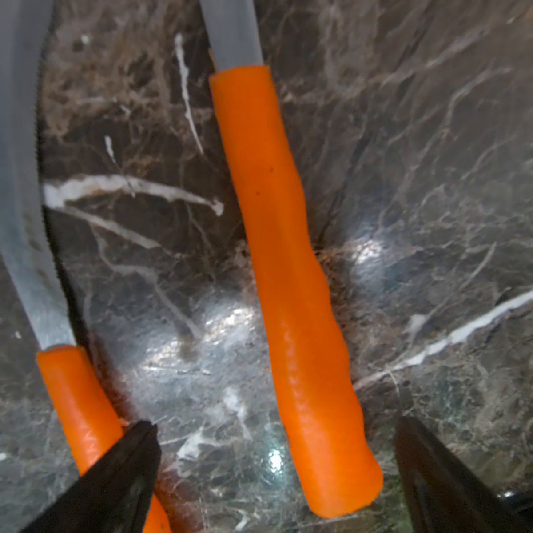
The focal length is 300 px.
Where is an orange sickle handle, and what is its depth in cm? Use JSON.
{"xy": [339, 471], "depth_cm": 10.5}
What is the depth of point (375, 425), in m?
0.130
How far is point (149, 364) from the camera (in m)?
0.113
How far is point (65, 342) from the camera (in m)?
0.103
